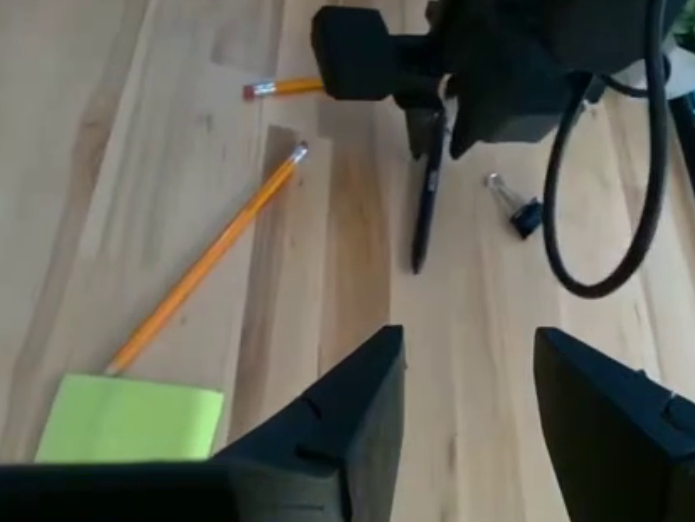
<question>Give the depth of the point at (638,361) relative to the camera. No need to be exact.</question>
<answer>Roughly 39 centimetres</answer>
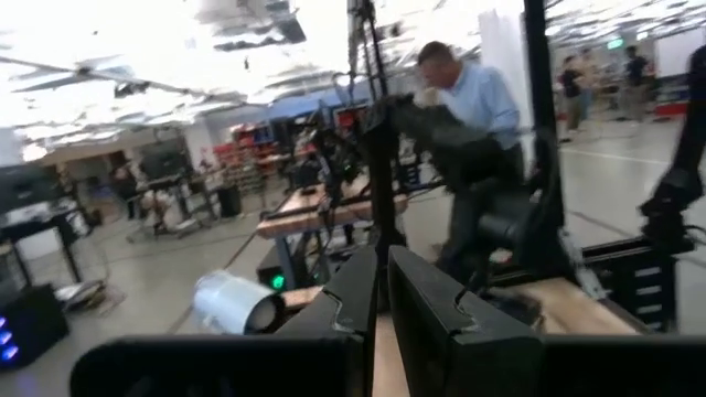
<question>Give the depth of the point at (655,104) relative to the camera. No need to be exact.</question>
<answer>Roughly 490 centimetres</answer>
